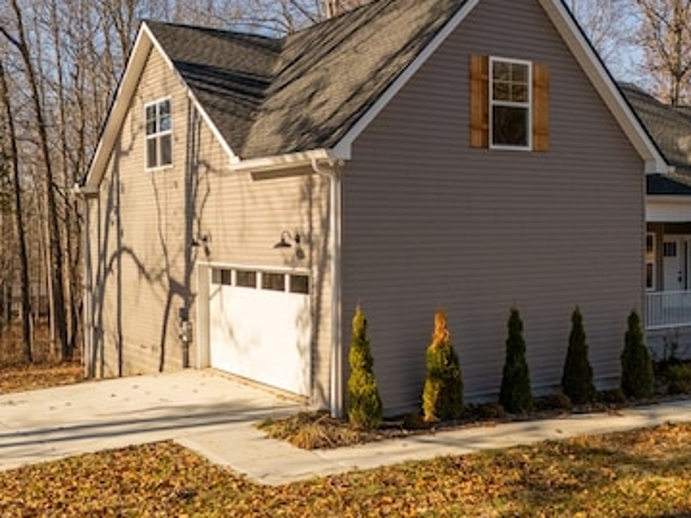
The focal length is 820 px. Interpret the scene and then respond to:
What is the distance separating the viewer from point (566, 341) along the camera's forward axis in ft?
45.6

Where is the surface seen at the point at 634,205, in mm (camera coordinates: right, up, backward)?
(5340, 995, -14629)

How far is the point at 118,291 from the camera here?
2006 cm

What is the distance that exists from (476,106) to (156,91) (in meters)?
7.66

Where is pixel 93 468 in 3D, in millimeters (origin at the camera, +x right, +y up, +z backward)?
(-2887, -2424, -9911)

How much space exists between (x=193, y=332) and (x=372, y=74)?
667 centimetres

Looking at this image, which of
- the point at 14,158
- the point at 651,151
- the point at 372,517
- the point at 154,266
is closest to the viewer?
the point at 372,517

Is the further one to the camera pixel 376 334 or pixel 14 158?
pixel 14 158

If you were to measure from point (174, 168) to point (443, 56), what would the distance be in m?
6.77

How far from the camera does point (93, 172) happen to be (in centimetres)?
2074

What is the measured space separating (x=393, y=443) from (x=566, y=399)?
3.64 meters

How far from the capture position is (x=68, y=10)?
30.6 meters

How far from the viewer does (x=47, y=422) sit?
12.6 meters

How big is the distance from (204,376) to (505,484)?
314 inches

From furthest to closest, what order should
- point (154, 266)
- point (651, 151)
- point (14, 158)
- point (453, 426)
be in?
1. point (14, 158)
2. point (154, 266)
3. point (651, 151)
4. point (453, 426)

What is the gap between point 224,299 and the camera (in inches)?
612

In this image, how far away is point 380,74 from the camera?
1238cm

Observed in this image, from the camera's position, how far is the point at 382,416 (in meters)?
11.7

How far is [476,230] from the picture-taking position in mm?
12980

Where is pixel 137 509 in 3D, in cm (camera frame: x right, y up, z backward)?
(-201, -245, -835)

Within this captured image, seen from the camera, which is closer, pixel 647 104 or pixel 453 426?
pixel 453 426

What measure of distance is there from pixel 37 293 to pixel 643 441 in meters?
42.2

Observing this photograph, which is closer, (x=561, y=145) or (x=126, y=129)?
(x=561, y=145)
